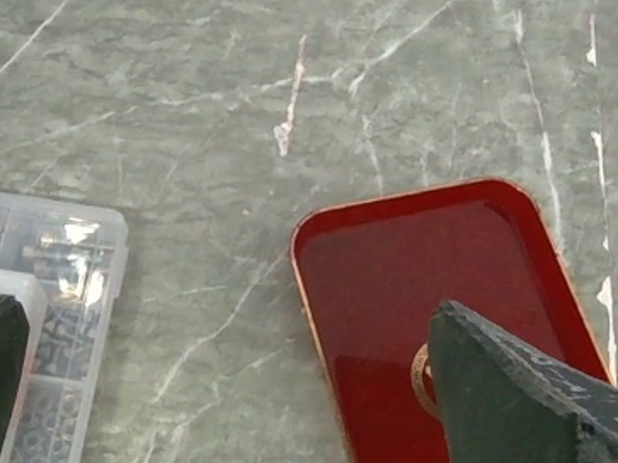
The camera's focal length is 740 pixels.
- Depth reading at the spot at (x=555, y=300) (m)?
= 0.479
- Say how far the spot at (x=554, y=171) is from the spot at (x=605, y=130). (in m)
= 0.058
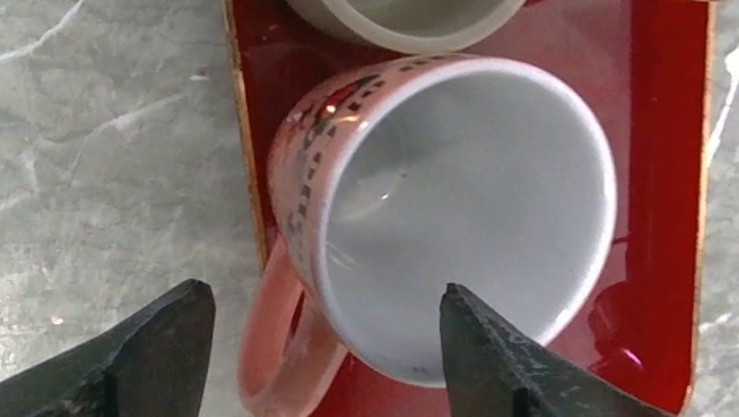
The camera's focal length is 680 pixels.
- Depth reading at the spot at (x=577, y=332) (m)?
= 0.272
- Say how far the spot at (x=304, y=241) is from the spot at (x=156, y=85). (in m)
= 0.090
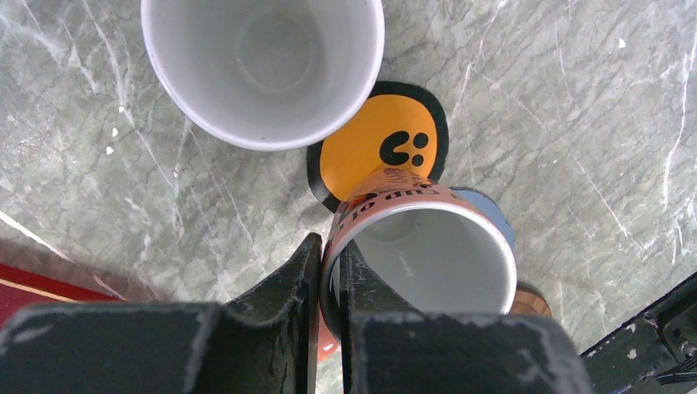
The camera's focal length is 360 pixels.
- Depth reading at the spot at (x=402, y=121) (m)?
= 0.210
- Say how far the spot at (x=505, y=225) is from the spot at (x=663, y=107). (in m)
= 0.131
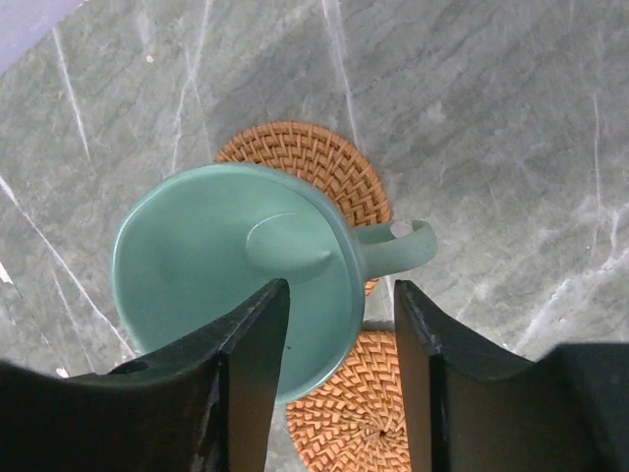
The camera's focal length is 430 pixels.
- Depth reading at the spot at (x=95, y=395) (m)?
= 0.047
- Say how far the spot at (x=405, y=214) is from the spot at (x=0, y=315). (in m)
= 0.273
